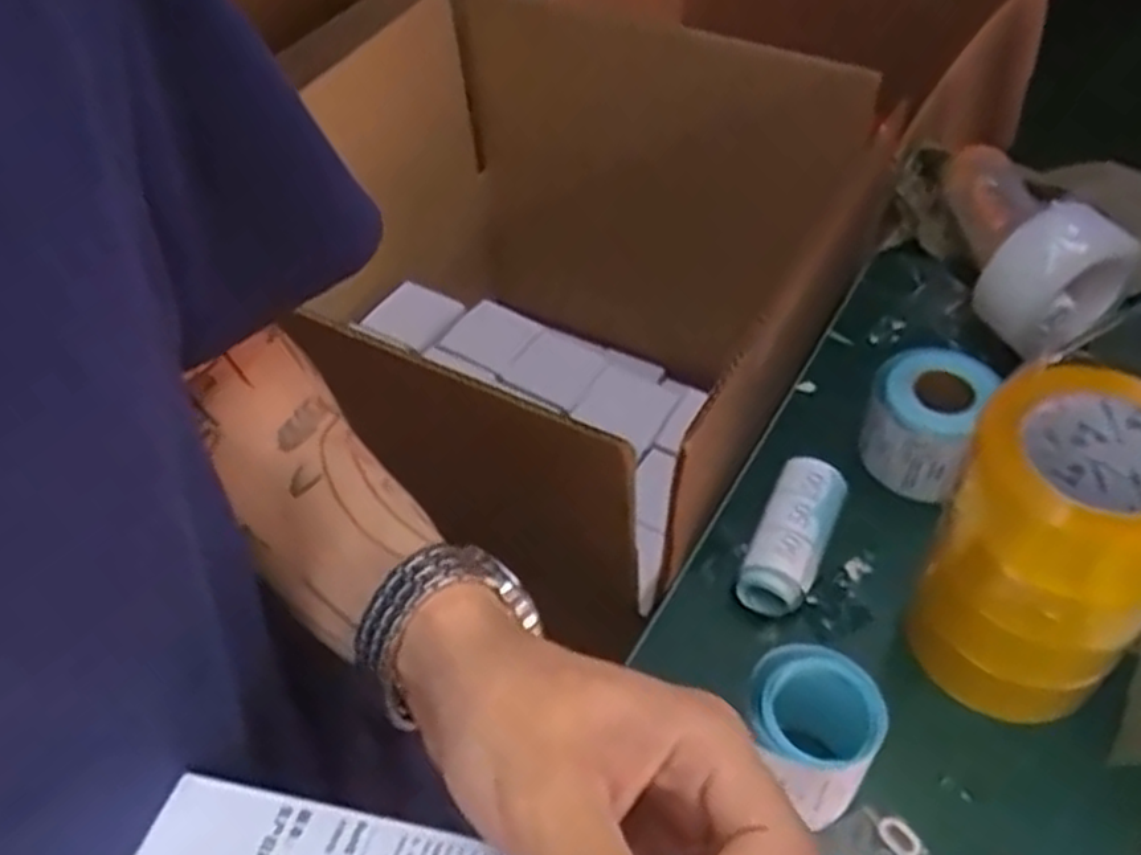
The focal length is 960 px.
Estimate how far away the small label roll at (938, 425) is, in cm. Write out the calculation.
Opposite edges: (954, 349), (887, 489)
True size ≈ 11.0 cm
Size in the image = sqrt((954 - 887)^2 + (489 - 349)^2) = 155 px
Depth = focal length * true size / size in the image = 960 * 11.0 / 155 = 68.1 cm
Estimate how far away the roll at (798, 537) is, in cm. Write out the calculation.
Opposite edges: (821, 460), (762, 616)
True size ≈ 11.1 cm
Size in the image = sqrt((821 - 762)^2 + (616 - 460)^2) = 167 px
Depth = focal length * true size / size in the image = 960 * 11.1 / 167 = 63.8 cm
